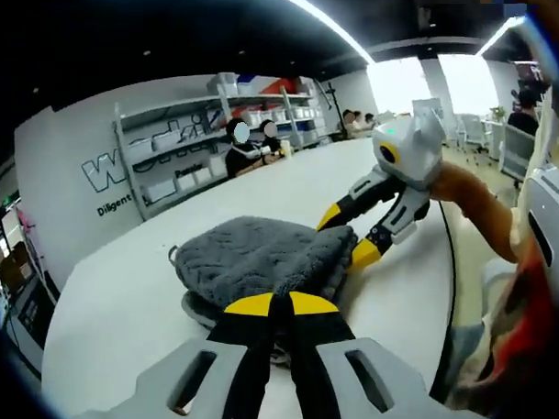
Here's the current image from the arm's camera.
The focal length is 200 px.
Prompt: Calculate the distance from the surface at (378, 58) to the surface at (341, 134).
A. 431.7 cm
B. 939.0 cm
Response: A

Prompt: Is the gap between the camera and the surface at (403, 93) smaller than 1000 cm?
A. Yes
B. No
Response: A

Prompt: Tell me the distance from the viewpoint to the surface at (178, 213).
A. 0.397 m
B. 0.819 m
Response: B

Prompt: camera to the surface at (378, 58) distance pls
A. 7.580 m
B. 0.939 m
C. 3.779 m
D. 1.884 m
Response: C

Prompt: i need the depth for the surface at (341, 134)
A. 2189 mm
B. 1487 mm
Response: A

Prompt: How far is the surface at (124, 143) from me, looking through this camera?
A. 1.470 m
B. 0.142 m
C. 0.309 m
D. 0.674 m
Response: A

